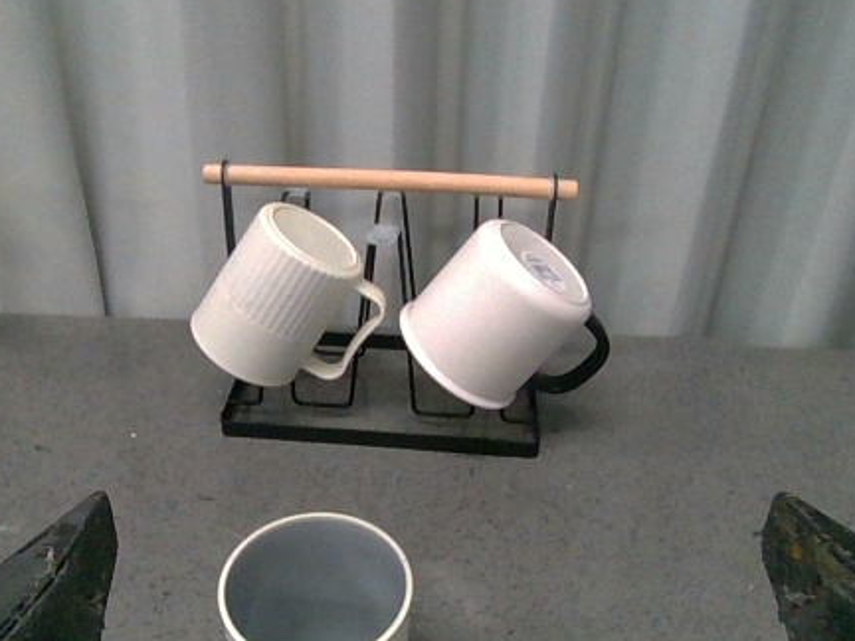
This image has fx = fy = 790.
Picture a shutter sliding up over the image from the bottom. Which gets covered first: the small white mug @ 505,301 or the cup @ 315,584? the cup
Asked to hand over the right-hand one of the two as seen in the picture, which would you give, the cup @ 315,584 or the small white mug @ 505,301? the small white mug
